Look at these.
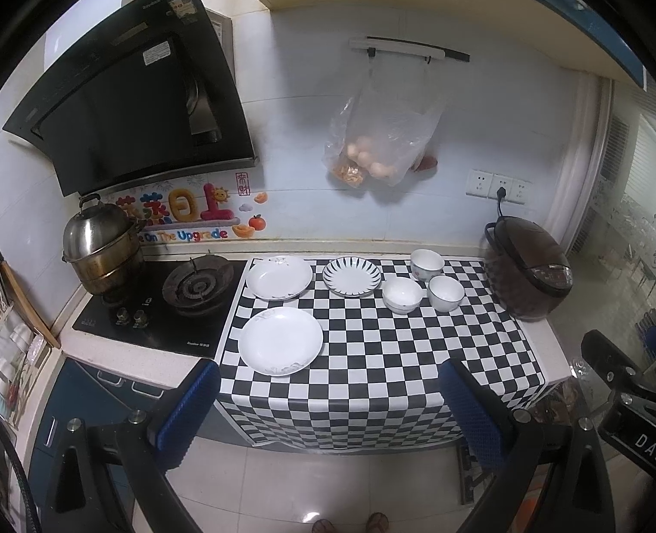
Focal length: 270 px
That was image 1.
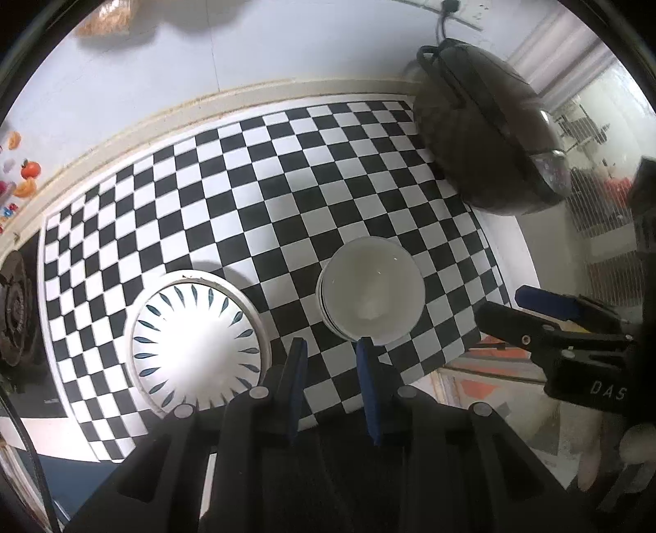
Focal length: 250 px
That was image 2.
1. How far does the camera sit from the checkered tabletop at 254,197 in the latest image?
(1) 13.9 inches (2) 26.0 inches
(1) 13.9 inches
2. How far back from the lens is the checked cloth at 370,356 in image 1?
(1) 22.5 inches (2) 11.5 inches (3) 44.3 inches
(1) 22.5 inches
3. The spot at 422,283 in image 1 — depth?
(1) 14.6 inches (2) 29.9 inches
(2) 29.9 inches
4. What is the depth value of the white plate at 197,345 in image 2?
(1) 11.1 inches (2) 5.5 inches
(1) 11.1 inches
